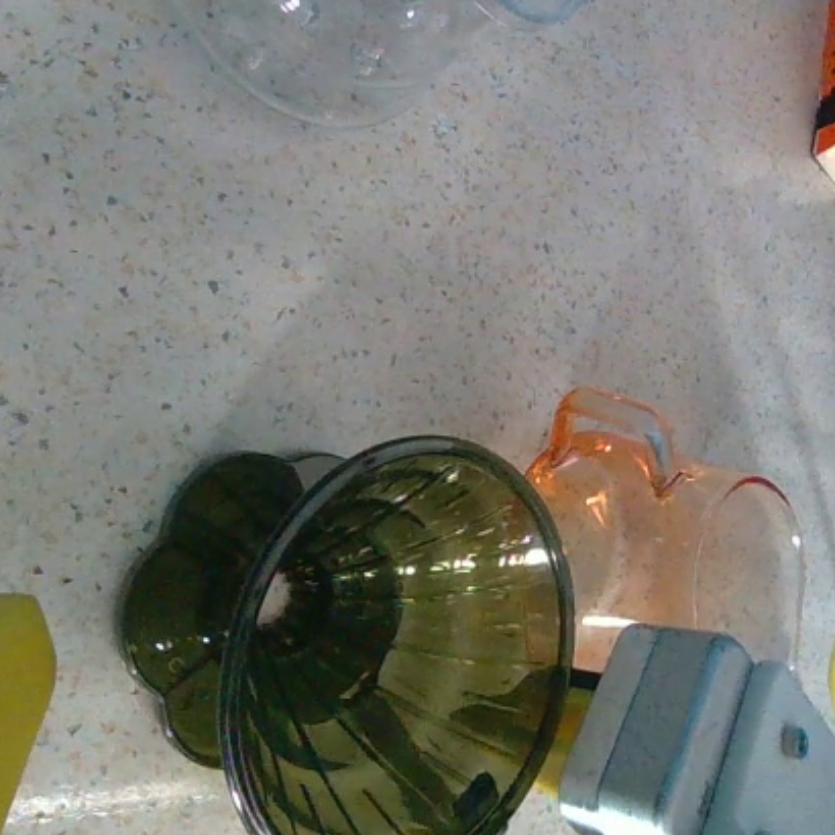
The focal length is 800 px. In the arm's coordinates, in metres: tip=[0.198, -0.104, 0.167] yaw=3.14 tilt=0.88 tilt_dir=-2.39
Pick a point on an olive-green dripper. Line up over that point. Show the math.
Olive-green dripper: at (349, 628)
Where the gripper would land: (52, 513)
Error right in the picture ≈ 0.082 m
Error up in the picture ≈ -0.039 m
Picture right, in the arm's axes = (cos(yaw), sin(yaw)) = (cos(3.14), sin(3.14)) = (-1.000, 0.002)
Picture up, in the arm's axes = (-sin(yaw), cos(yaw)) = (-0.002, -1.000)
Move = error right · picture right + error up · picture up = 0.082 · (-1.000, 0.002) + (-0.039) · (-0.002, -1.000) = (-0.082, 0.039) m
Target = tip + move = (0.198, -0.104) + (-0.082, 0.039) = (0.116, -0.065) m
Distance to move = √((-0.082)² + 0.039²) = 0.091 m
Lined up before the move (within 0.02 m)? 0.091 ≥ 0.02, so no
